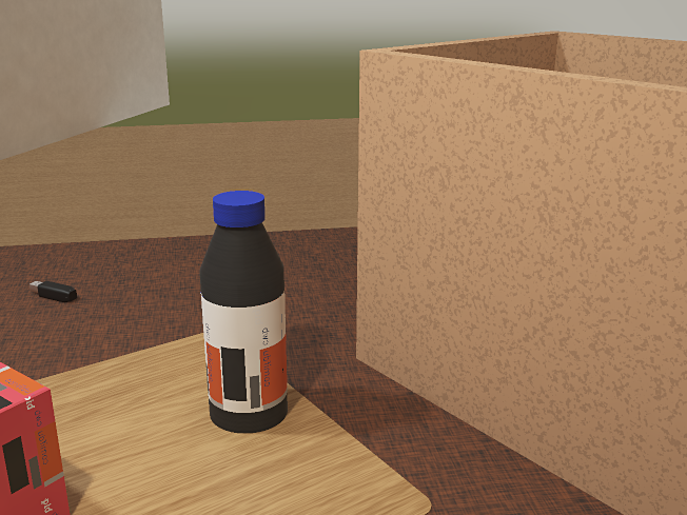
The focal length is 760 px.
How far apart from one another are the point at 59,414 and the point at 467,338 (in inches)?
10.44

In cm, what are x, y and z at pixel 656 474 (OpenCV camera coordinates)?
(15.6, 10.8, 38.7)

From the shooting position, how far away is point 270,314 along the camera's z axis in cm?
45.0

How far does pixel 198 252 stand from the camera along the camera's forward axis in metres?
0.764

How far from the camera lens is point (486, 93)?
1.356 ft

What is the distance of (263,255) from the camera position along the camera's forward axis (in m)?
0.442

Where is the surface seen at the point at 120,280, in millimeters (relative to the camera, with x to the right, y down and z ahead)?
(-205, 21, 695)

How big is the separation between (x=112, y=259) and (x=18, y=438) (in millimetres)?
399

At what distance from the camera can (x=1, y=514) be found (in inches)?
14.25

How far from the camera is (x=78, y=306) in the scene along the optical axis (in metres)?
0.642

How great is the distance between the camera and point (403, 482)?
42.9 centimetres

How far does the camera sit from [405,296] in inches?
19.84

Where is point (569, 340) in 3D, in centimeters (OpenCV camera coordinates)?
(12.0, 4.4, 40.9)

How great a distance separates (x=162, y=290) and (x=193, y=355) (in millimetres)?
130

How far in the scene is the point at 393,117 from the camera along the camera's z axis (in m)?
0.473
